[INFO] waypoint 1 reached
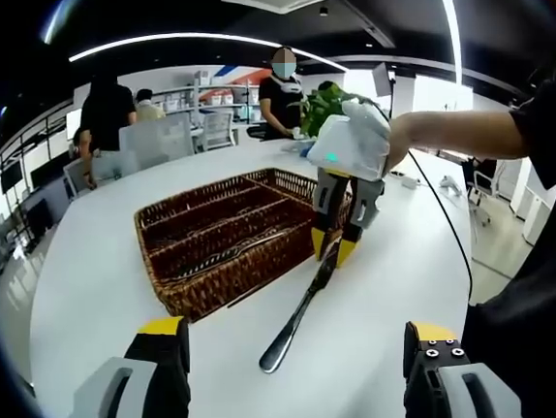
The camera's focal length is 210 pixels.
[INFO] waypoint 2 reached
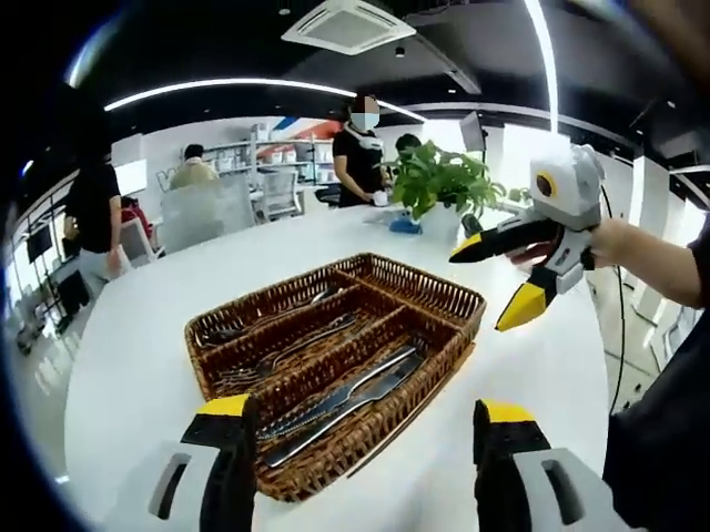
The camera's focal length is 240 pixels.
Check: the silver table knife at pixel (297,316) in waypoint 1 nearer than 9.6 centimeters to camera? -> no
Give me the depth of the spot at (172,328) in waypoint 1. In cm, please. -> 8.1 centimeters
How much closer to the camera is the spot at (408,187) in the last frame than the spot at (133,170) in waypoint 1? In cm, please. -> 26.2 centimeters
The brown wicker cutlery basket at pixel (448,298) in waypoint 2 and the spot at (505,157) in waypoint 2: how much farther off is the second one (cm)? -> 304.4 centimeters
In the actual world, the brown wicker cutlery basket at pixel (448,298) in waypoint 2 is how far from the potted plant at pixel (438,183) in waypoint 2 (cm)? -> 40.0 centimeters
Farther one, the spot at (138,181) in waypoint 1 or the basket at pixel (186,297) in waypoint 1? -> the spot at (138,181) in waypoint 1
